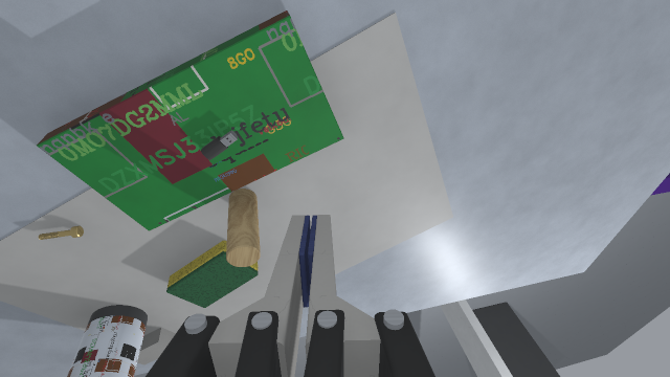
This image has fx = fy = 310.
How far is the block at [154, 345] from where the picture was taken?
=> The block at [154, 345] sits about 17.3 in away.
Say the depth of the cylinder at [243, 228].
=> It's roughly 11.2 in from the lens.
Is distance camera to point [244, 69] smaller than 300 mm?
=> yes
